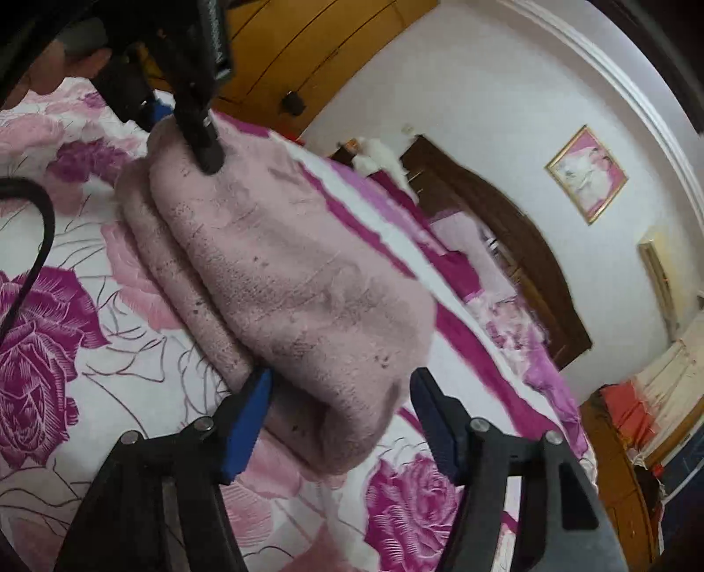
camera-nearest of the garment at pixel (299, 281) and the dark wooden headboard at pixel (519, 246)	the garment
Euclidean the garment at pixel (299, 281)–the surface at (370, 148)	189.6 centimeters
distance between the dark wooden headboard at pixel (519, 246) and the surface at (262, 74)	215.5 centimeters
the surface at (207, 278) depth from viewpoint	11.6 centimeters
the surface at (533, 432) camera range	36.4 centimeters
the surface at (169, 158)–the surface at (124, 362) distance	10.8 centimeters
